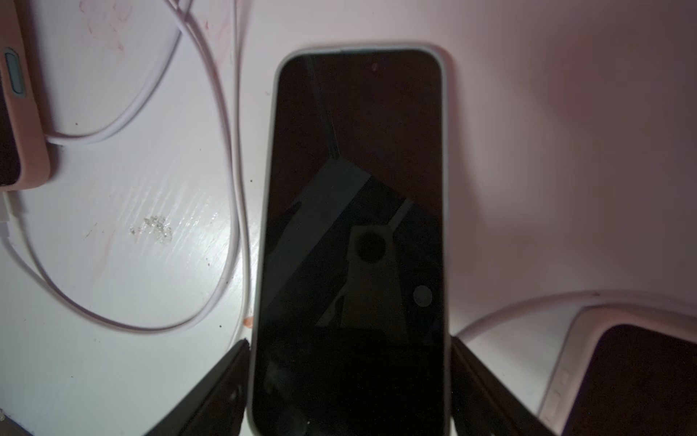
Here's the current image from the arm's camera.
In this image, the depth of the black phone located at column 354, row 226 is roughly 4 inches.
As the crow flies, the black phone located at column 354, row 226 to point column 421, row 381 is 2 inches.
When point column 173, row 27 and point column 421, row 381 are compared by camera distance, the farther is point column 173, row 27.
